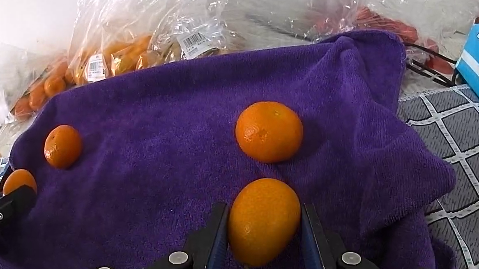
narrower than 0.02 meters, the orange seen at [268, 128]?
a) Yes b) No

b

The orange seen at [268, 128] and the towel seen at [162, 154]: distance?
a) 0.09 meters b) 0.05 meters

a

